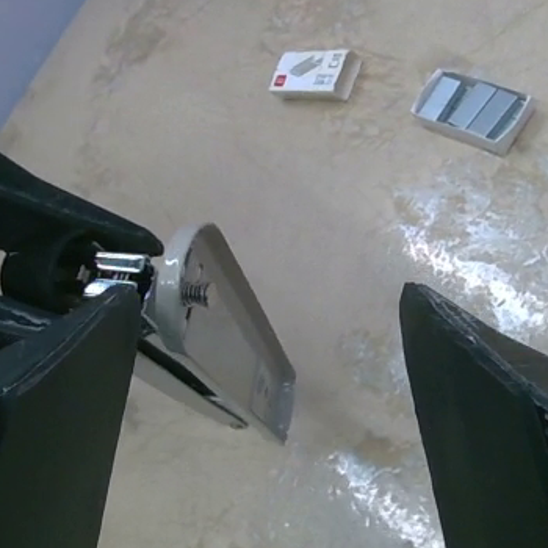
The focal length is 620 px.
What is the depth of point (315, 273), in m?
0.34
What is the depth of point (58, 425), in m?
0.10
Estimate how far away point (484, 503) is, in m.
0.09
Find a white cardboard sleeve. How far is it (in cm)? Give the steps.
Pixel: (313, 74)
Opposite edges: (275, 71), (355, 76)
Size in the image = √((355 − 275)² + (76 − 71)²) = 80 px
Actual size ≈ 5.3 cm
Depth = focal length × actual size / size in the image = 620 × 5.3 / 80 = 41.1 cm
